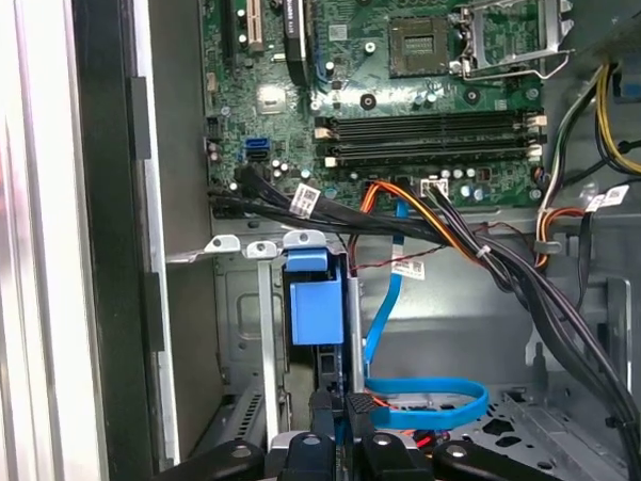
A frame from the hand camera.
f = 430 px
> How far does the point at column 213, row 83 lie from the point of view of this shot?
12.2 in.
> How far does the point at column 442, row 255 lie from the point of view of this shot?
13.1 in.
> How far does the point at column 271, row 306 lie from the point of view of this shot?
7.1 in.
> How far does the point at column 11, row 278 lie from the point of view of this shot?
13.5 in.
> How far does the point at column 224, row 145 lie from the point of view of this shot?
12.3 in.
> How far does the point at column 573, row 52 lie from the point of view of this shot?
11.0 in.
